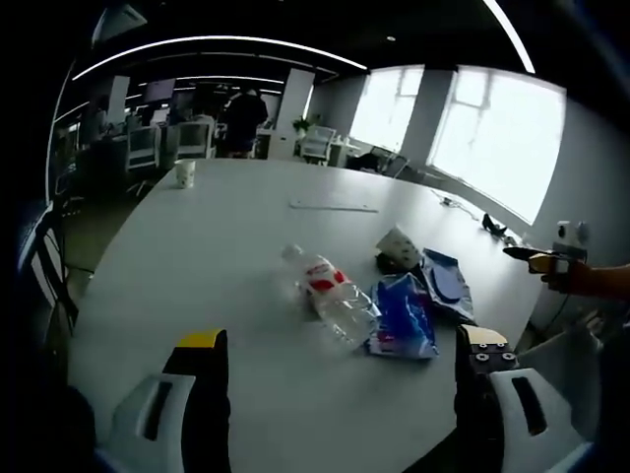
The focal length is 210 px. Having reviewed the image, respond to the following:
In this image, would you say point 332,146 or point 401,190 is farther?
point 332,146

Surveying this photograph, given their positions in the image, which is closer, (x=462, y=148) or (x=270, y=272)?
(x=270, y=272)

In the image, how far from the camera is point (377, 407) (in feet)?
0.550

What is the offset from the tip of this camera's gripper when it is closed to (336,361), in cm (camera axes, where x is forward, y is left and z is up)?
(8.9, -0.5, -8.6)

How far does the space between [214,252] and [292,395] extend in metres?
0.260

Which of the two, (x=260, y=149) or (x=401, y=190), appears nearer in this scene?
(x=401, y=190)

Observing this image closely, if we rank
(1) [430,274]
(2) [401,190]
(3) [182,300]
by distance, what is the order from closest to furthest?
(3) [182,300] → (1) [430,274] → (2) [401,190]

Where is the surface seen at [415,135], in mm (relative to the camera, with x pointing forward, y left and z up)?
(2778, -1276, 1678)

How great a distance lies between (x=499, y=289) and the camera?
44.3cm

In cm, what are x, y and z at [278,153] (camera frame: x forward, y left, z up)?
(292.8, 86.7, 138.1)

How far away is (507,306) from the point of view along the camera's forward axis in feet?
1.235

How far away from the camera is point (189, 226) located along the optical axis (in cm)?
35.5

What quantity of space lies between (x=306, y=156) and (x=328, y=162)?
0.445 metres

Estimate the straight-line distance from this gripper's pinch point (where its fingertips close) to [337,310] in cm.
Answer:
12.2

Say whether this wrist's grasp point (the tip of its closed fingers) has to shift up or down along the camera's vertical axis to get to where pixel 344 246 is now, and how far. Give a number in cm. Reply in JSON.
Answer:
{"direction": "up", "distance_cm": 4.2}

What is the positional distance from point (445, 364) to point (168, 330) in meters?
0.364

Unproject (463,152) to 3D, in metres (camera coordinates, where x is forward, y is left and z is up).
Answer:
(2.161, -1.684, 1.183)

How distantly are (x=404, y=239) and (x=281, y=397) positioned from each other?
0.327 m

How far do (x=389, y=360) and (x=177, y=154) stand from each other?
2.715 m

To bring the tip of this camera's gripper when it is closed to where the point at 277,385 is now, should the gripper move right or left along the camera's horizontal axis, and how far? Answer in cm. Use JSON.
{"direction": "left", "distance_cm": 5.5}

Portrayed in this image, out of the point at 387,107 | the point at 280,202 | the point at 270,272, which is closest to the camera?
the point at 270,272

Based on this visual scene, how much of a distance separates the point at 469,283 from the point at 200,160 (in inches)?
45.99

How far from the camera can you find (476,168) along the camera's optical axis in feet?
6.666

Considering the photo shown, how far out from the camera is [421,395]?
18.3 cm

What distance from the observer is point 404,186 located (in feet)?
4.070

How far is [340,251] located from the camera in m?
0.417

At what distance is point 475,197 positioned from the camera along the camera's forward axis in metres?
2.031
